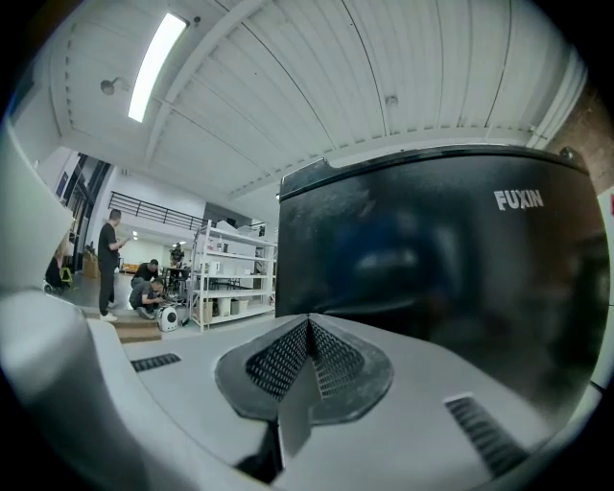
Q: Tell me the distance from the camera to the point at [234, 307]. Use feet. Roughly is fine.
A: 9ft
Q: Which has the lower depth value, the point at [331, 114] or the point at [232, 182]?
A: The point at [331, 114]
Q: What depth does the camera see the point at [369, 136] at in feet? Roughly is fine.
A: 5ft
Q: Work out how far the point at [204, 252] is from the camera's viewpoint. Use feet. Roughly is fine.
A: 7ft
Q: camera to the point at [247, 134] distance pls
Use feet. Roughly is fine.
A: 5ft
